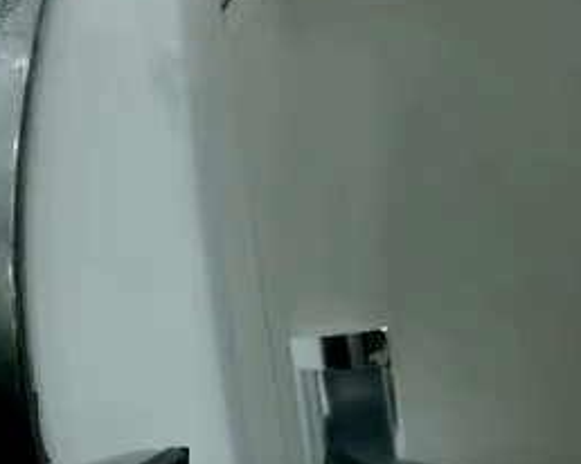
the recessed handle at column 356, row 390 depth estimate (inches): 4.0
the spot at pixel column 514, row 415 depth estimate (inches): 2.4
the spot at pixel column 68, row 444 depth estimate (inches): 4.1
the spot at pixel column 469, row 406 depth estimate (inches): 2.7
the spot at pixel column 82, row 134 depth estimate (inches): 6.2
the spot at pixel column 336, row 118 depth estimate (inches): 4.2
